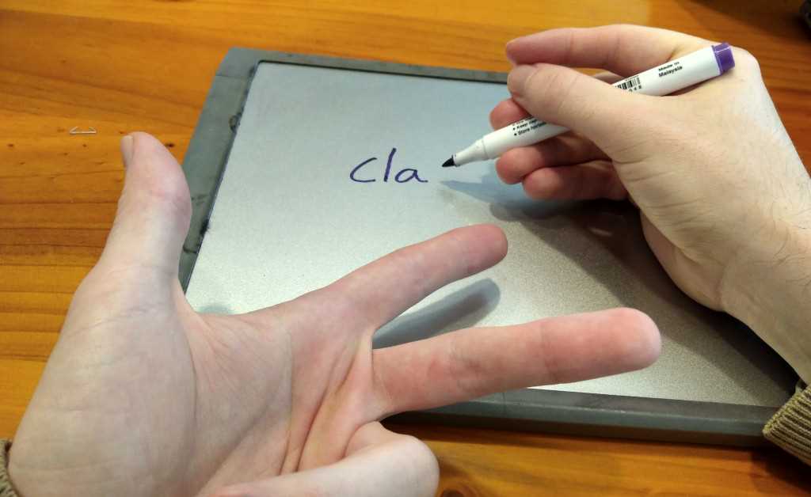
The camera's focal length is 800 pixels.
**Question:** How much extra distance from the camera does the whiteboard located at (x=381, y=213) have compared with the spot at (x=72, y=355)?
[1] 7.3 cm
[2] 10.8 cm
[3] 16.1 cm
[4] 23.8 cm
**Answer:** [2]

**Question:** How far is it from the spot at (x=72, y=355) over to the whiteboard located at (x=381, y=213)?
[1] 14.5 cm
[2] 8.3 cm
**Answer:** [1]

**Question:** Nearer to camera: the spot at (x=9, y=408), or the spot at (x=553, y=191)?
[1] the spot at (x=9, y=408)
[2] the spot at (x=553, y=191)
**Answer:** [1]

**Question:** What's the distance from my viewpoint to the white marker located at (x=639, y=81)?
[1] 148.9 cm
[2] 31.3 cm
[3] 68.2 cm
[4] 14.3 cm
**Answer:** [2]

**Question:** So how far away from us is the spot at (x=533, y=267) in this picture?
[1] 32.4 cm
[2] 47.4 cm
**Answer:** [1]

